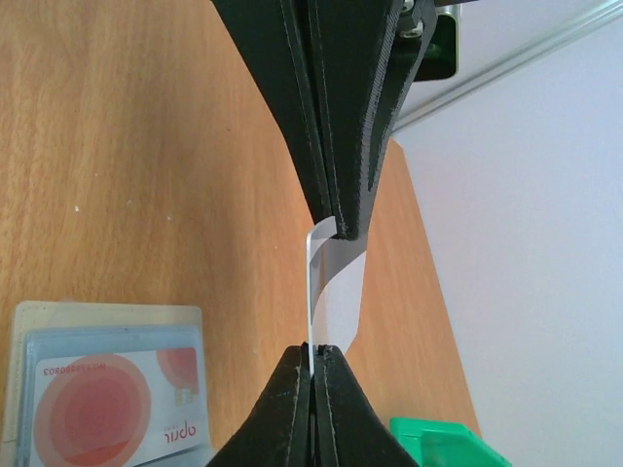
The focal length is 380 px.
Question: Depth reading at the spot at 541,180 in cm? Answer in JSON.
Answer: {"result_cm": 66.0}

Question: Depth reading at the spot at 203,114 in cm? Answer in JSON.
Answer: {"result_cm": 33.6}

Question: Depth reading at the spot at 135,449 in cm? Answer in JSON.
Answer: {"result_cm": 18.5}

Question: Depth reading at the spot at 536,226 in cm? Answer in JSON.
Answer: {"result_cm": 64.7}

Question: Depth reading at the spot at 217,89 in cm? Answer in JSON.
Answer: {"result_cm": 36.6}

